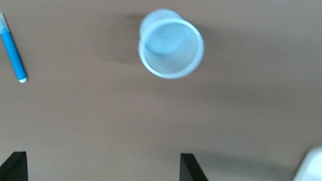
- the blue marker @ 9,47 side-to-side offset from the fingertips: left: 192 millimetres
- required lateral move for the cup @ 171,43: right
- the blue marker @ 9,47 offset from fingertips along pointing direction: 314 millimetres
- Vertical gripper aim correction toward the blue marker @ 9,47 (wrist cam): up
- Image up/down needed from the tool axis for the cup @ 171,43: up
